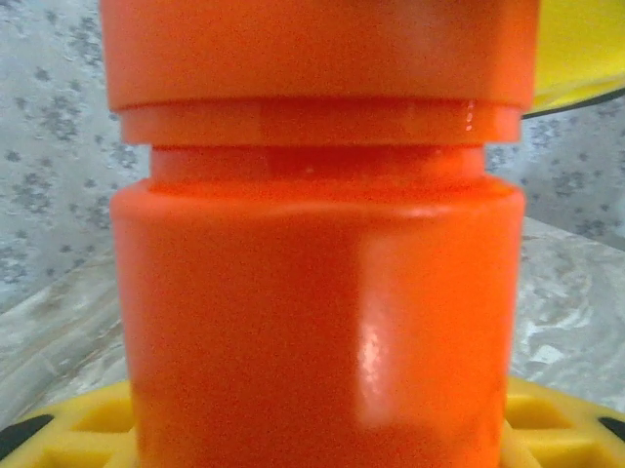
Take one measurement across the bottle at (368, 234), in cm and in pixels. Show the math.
Real span ≈ 5.4 cm
Edges: (114, 234), (520, 234)
Apparent span = 520 − 114 = 406 px
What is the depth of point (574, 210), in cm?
59.0
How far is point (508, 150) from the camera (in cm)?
60.0
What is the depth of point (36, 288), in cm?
45.4
